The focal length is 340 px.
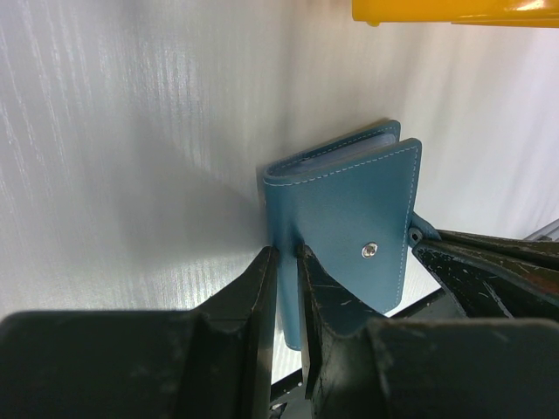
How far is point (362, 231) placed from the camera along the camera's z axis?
6.22 inches

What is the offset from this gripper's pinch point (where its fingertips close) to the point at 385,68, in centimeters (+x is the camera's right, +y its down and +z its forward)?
(4.5, -8.3, 0.4)

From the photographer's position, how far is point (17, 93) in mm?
82

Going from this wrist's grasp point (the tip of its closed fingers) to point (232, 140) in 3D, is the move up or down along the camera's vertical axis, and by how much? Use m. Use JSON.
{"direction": "up", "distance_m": 0.044}

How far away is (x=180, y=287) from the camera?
137 millimetres

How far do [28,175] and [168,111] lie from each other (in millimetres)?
42

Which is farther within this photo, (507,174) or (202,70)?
(507,174)

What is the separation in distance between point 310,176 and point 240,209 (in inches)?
1.22

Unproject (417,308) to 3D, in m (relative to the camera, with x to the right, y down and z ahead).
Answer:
(0.115, 0.085, 0.294)

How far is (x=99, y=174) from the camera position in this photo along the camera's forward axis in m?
0.101

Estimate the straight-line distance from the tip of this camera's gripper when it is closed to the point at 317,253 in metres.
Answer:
0.015

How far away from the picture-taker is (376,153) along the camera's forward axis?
142mm

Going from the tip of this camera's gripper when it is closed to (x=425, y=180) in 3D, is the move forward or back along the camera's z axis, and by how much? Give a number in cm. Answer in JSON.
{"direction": "forward", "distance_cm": 6.5}

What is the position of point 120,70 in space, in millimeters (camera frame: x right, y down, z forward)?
(-45, -39, 93)

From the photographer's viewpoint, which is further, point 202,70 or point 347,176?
point 347,176

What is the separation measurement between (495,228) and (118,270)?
0.343m

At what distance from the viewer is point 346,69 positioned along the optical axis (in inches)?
5.52

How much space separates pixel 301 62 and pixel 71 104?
0.078 m

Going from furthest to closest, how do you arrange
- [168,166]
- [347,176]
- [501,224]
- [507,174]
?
[501,224], [507,174], [347,176], [168,166]

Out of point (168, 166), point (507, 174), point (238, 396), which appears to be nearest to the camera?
point (238, 396)

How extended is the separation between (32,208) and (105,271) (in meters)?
0.031

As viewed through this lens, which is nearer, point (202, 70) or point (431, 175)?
point (202, 70)

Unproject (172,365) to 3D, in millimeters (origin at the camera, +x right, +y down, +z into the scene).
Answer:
(-10, 15, 32)

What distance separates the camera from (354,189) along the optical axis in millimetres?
144

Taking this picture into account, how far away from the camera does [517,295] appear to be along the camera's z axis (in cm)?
13.2

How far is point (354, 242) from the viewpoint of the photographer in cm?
15.9

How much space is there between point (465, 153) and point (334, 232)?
14.0 cm
